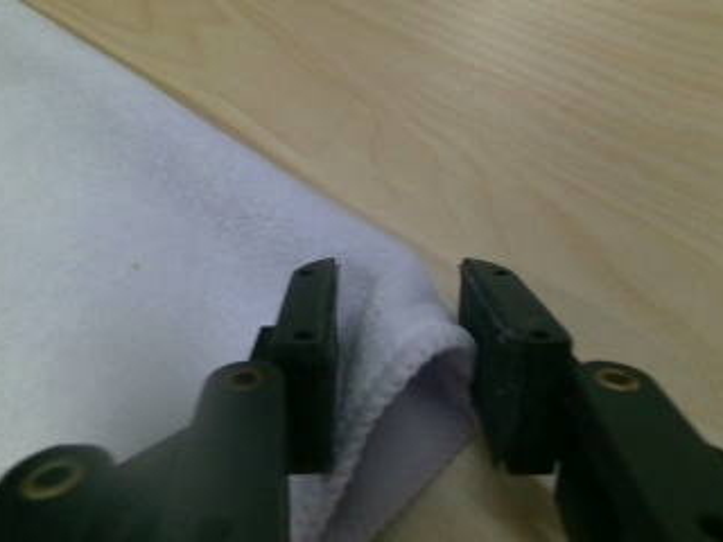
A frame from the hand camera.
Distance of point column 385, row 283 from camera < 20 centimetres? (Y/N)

Y.

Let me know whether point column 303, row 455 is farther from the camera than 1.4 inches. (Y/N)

Y.

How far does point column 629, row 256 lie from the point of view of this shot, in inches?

4.6 inches.

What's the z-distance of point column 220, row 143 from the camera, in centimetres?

14.7 centimetres.

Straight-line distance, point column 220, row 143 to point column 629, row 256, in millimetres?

116 millimetres.

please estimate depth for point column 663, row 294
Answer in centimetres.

11.1 centimetres.

